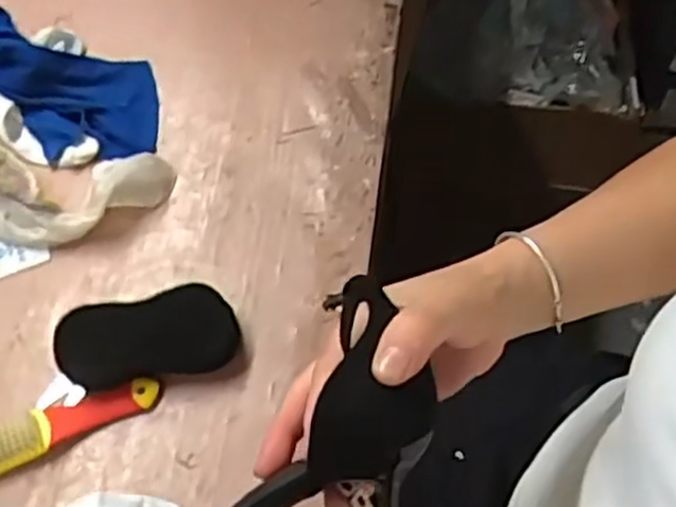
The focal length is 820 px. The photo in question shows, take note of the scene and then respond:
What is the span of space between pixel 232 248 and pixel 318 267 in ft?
0.244

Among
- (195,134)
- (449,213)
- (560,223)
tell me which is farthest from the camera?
(449,213)

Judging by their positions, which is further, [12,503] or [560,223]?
[12,503]

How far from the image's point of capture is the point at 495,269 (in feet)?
1.398

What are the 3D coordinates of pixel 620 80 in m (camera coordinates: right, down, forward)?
(0.427, -0.263, 1.222)

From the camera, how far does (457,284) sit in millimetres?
407

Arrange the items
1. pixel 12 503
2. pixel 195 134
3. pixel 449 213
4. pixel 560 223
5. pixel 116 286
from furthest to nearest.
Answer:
pixel 449 213, pixel 195 134, pixel 116 286, pixel 12 503, pixel 560 223

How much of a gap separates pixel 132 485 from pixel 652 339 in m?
0.385

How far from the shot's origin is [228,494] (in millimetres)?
583

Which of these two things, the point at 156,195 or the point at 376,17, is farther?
the point at 376,17

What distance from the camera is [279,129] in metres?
0.738

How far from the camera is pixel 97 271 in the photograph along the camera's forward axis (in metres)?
0.673

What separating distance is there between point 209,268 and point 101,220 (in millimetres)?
105

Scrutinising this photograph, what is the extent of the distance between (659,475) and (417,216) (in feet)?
2.831

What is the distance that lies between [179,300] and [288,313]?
89mm

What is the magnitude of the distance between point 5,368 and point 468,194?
729mm

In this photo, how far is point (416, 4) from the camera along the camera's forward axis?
43.03 inches

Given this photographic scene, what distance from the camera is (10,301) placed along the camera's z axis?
0.656 m

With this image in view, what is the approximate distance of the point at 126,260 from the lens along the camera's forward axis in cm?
68.0

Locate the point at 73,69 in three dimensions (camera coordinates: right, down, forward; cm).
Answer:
(-23.5, -16.4, 73.3)

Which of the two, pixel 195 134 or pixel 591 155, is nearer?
pixel 195 134

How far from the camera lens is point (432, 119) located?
43.49 inches

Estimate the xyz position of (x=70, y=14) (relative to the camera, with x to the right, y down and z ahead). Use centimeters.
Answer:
(-26.3, -23.5, 80.7)
